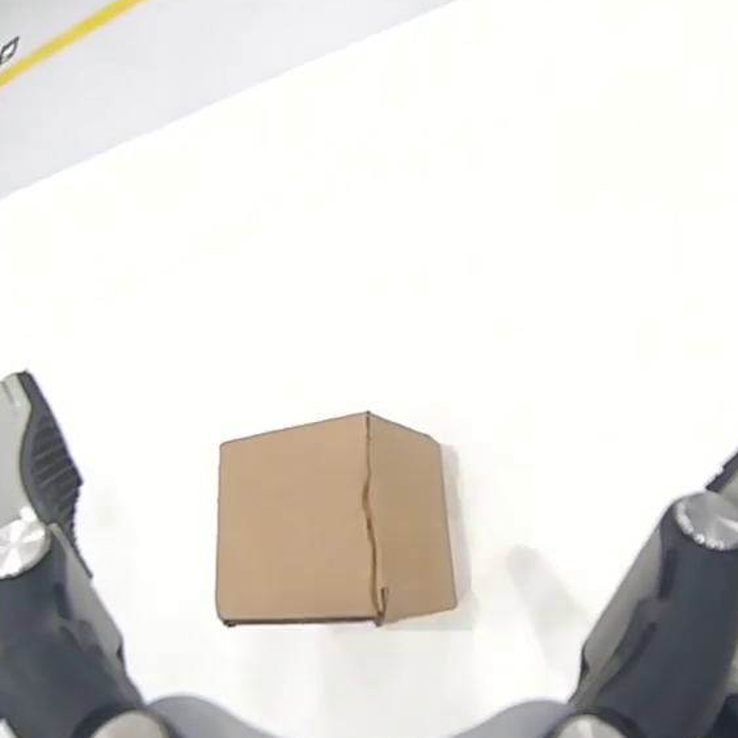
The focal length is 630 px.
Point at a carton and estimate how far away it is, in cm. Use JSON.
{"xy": [330, 534], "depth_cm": 26.0}
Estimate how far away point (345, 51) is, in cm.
48.4
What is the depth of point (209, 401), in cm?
43.0
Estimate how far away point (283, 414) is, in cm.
39.6
